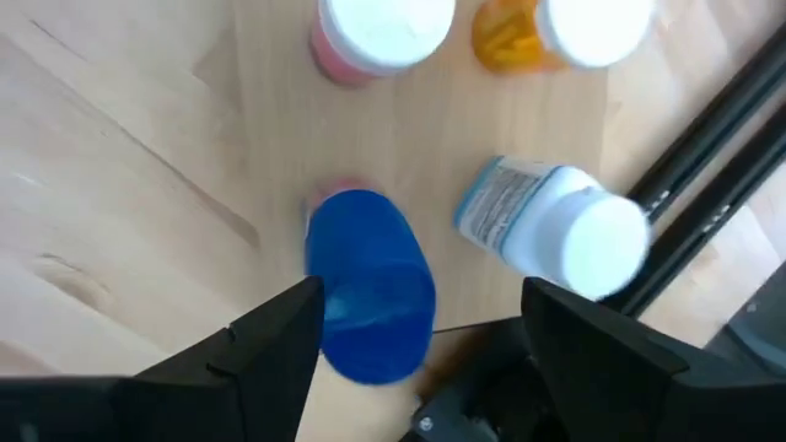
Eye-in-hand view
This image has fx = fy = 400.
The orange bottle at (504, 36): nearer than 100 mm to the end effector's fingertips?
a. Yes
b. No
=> b
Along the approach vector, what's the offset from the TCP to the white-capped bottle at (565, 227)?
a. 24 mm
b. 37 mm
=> b
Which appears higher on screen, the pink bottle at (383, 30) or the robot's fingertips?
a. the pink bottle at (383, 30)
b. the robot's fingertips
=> a
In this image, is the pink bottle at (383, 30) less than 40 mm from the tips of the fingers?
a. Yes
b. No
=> b
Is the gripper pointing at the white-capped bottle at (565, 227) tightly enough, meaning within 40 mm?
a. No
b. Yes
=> a
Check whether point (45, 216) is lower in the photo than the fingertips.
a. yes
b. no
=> b
